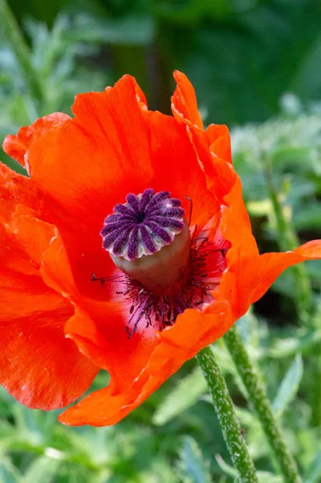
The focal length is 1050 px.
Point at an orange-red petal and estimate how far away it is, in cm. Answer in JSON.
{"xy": [154, 368], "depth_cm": 24.5}
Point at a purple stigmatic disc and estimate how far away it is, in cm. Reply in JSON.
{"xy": [142, 224], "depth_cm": 28.2}
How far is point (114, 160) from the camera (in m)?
0.302
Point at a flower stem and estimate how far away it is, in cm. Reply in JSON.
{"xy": [228, 416], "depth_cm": 27.0}
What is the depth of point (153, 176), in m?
0.307
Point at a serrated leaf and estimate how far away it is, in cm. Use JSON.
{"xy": [288, 386], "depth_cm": 32.5}
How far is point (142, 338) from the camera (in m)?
0.297
